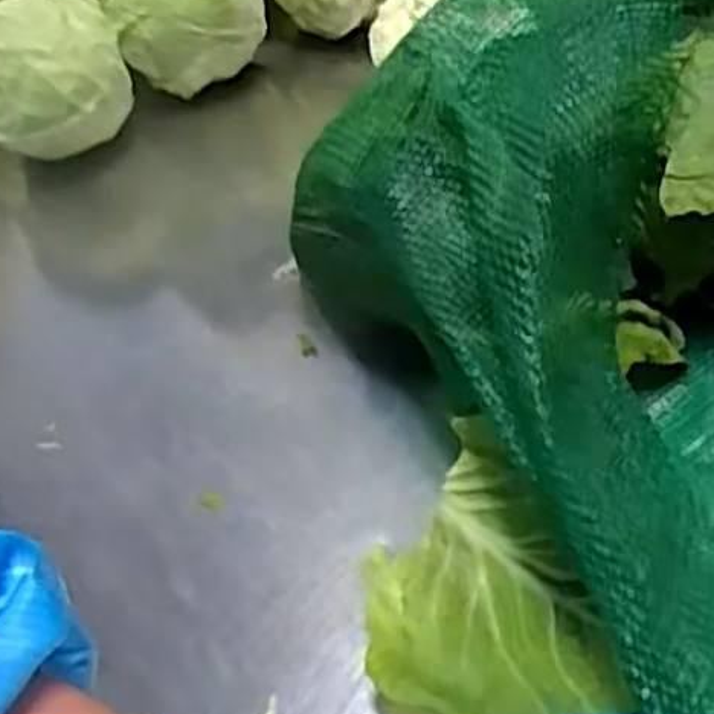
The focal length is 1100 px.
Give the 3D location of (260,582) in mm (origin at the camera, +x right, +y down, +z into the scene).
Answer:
(-51, 120, 588)

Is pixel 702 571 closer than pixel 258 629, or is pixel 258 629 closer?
pixel 702 571

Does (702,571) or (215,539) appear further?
(215,539)

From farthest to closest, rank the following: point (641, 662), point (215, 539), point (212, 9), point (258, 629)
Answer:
1. point (212, 9)
2. point (215, 539)
3. point (258, 629)
4. point (641, 662)

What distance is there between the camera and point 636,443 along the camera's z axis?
521mm

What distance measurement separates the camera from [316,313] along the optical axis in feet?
2.401

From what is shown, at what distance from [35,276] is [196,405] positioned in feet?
0.860

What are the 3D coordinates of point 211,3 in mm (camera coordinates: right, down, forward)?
(-115, -282, 913)

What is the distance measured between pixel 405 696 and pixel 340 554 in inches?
4.25

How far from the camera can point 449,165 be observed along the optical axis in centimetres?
58.6

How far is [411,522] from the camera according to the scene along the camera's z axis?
0.600m

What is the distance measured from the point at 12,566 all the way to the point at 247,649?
19.4 centimetres

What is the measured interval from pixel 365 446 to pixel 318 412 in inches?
1.72

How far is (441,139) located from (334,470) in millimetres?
196

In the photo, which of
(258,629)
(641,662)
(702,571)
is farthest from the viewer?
(258,629)

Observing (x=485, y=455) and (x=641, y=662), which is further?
(x=485, y=455)

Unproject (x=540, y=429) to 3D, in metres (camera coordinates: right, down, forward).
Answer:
(0.082, 0.032, 0.480)

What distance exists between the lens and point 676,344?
2.116ft

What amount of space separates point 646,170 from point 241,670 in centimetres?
34.0

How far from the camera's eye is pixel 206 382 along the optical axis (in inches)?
28.69

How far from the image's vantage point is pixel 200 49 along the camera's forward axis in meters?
0.931

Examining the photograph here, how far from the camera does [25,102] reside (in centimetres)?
87.8

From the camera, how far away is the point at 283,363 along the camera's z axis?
71.2cm
